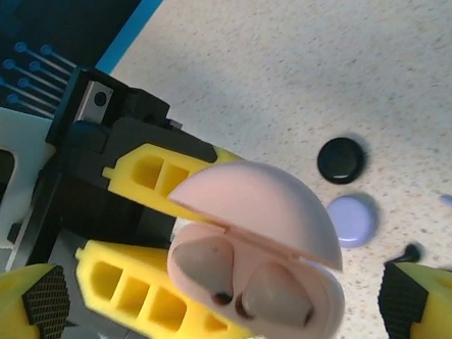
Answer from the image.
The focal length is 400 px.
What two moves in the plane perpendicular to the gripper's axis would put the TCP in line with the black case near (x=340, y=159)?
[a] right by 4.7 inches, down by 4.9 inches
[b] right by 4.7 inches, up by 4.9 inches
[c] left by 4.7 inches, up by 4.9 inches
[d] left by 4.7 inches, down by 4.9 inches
a
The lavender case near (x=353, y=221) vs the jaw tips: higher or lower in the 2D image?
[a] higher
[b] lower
a
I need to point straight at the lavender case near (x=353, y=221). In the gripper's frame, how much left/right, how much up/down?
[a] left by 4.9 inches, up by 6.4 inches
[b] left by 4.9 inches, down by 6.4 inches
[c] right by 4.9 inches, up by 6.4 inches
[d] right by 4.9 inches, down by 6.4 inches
d
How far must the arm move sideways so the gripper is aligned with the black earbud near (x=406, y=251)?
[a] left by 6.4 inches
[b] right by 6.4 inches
b
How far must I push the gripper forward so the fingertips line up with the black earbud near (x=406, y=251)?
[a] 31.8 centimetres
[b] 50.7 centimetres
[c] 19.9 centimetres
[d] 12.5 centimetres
c
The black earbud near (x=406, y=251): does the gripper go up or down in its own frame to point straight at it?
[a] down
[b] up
a
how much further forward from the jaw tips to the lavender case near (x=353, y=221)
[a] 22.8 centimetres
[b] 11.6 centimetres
a
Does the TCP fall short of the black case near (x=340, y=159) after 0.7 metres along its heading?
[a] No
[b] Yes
a
